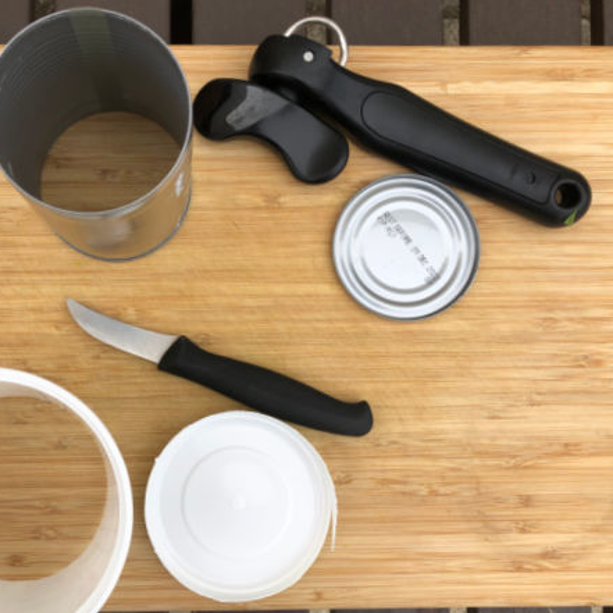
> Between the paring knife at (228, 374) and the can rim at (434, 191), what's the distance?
Roughly 0.135 metres.
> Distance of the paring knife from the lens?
Roughly 0.435 metres.
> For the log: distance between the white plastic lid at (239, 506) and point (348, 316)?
Roughly 0.105 metres.
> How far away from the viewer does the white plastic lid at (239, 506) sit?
Roughly 0.438 metres.
